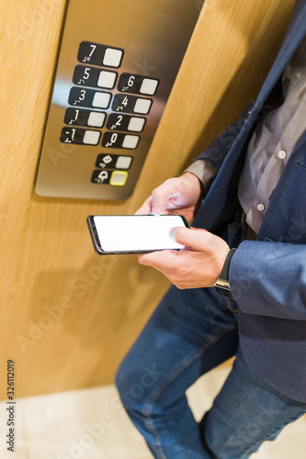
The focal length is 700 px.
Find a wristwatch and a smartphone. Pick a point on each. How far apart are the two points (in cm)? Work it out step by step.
Wristwatch: pixel (225, 274), depth ≈ 98.7 cm
Smartphone: pixel (133, 233), depth ≈ 101.7 cm
Offset in the image plane ≈ 14.2 cm
Depth offset = 101.7 - 98.7 = 3.0 cm
Distance = √(offset in the image plane² + depth offset²) = √(14.2² + 3.0²) = 14.5 cm
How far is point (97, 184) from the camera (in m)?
1.127
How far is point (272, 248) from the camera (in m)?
0.956
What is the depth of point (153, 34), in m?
0.993
